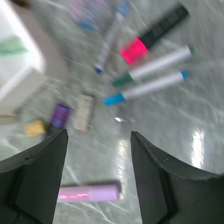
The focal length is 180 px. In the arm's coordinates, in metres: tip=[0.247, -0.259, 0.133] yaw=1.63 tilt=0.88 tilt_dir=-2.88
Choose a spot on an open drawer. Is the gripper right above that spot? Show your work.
Open drawer: at (14, 89)
Going straight down, the gripper lands at: (123, 122)
Error right in the image: about -0.143 m
Error up in the image: about 0.047 m
Image right, in the arm's axes = (cos(yaw), sin(yaw)) = (cos(1.63), sin(1.63)) = (-0.059, 0.998)
Image up, in the arm's axes = (-sin(yaw), cos(yaw)) = (-0.998, -0.059)
Move = error right * image right + error up * image up = -0.143 * (-0.059, 0.998) + 0.047 * (-0.998, -0.059) = (-0.038, -0.145) m
New position = tip + move = (0.247, -0.259) + (-0.038, -0.145) = (0.209, -0.404) m
Length of the move = sqrt((-0.038)^2 + (-0.145)^2) = 0.150 m
Lined up (within 0.02 m)? 0.150 >= 0.02, so no
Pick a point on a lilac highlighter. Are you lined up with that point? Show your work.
Lilac highlighter: at (89, 192)
Going straight down, the gripper lands at: (123, 122)
Error right in the image: about -0.047 m
Error up in the image: about -0.108 m
Image right, in the arm's axes = (cos(yaw), sin(yaw)) = (cos(1.63), sin(1.63)) = (-0.059, 0.998)
Image up, in the arm's axes = (-sin(yaw), cos(yaw)) = (-0.998, -0.059)
Move = error right * image right + error up * image up = -0.047 * (-0.059, 0.998) + (-0.108) * (-0.998, -0.059) = (0.111, -0.041) m
New position = tip + move = (0.247, -0.259) + (0.111, -0.041) = (0.358, -0.300) m
Length of the move = sqrt(0.111^2 + (-0.041)^2) = 0.118 m
Lined up (within 0.02 m)? 0.118 >= 0.02, so no
